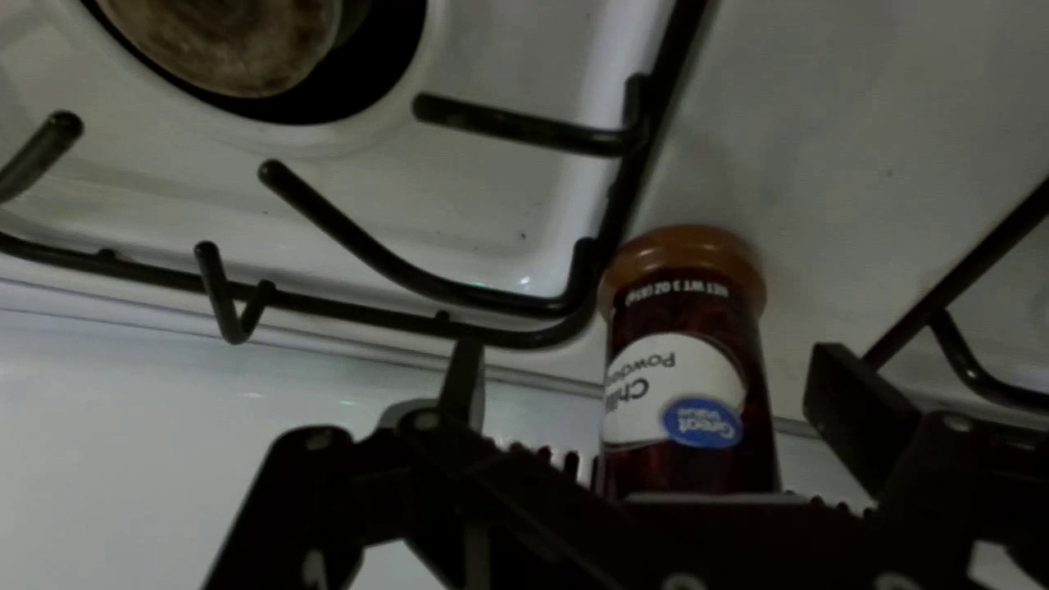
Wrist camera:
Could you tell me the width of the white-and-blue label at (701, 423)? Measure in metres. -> approximately 0.011m
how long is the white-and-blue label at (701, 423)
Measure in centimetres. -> approximately 1.7cm
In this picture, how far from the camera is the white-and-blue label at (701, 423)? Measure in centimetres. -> approximately 13.1cm
